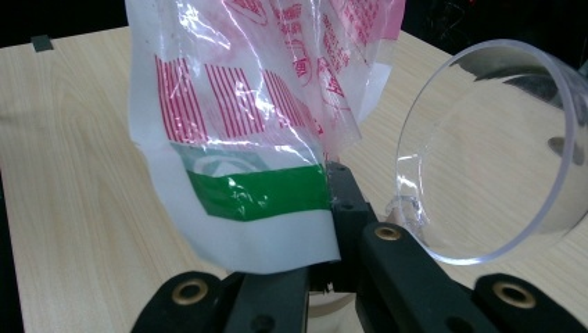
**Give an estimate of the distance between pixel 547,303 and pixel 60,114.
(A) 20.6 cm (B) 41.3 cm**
B

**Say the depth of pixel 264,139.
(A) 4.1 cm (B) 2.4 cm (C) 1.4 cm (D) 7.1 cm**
D

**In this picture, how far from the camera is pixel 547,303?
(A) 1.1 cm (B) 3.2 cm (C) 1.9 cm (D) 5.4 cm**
D

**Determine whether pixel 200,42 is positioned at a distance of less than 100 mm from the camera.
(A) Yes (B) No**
A

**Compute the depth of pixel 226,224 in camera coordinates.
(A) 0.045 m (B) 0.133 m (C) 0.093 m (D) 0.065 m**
D

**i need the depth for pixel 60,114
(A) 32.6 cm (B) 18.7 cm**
A

